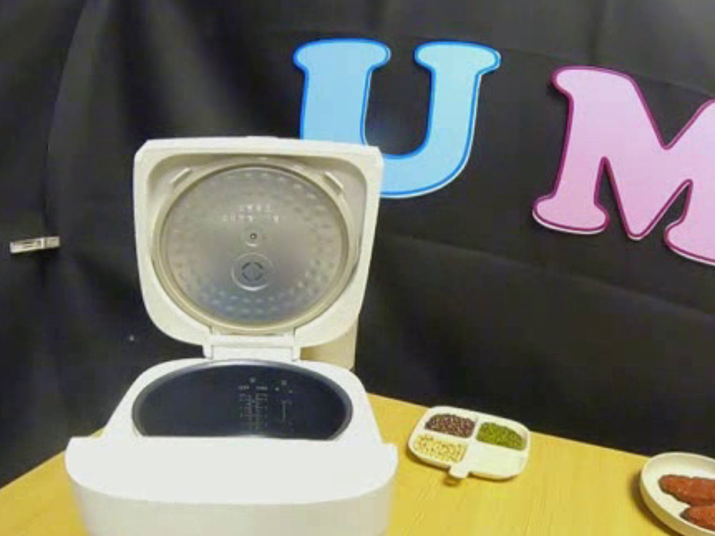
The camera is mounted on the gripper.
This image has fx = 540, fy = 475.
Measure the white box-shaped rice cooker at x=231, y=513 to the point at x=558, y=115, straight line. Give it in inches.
~29.0 inches.
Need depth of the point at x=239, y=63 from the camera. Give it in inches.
~34.9 inches.
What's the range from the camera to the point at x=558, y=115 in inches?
~29.1 inches.
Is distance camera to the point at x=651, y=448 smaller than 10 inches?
No.
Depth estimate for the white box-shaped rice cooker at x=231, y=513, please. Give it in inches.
~10.8 inches.
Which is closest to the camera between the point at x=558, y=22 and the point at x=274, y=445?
The point at x=274, y=445.
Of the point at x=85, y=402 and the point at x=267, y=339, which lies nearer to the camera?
The point at x=267, y=339.
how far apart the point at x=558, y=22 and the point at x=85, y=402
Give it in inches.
~47.3 inches.
